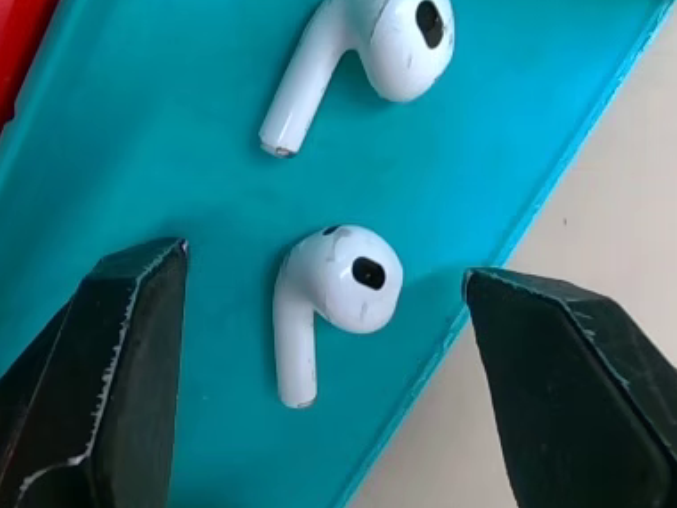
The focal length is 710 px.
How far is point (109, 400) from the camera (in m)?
0.065
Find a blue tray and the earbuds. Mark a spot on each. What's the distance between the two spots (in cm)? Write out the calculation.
Blue tray: pixel (184, 120), depth: about 9.6 cm
Earbuds: pixel (334, 294), depth: about 9.6 cm
Difference in the image plane: about 3.1 cm
Depth difference = 9.6 - 9.6 = 0.0 cm
Distance = sqrt(difference in the image plane^2 + depth difference^2) = sqrt(3.1^2 + 0.0^2) = 3.1 cm
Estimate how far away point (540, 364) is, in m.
0.086
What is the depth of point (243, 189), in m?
0.100
